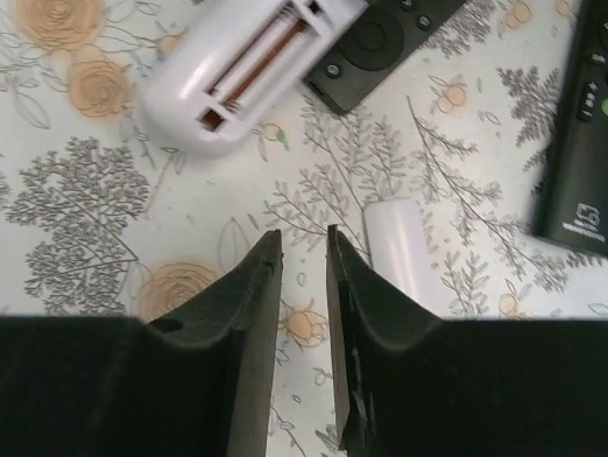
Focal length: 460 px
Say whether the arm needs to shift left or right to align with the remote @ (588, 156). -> right
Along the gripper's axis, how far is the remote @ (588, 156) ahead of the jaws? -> 69 mm
